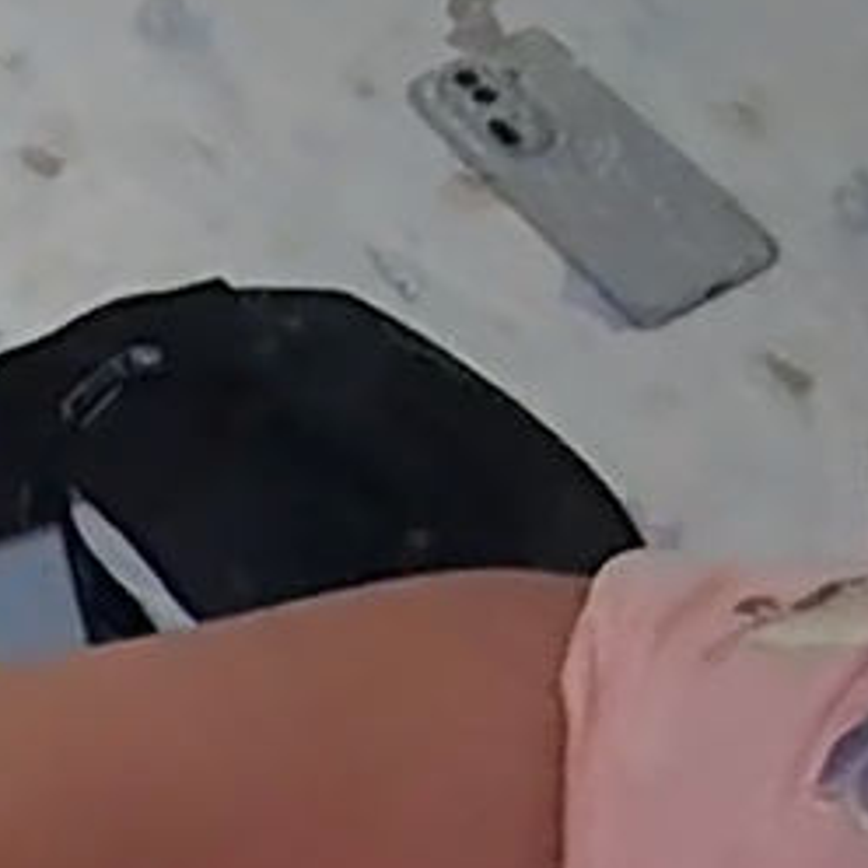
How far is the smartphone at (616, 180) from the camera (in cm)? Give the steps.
Edges: (451, 0), (744, 283)
Physical size parallel to the image plane ≈ 18.2 cm
Apparent size = sqrt((744 - 451)^2 + (283 - 0)^2) = 407 px
Focal length ≈ 2070 px
Depth = focal length * physical size / apparent size = 2070 * 18.2 / 407 = 92.6 cm
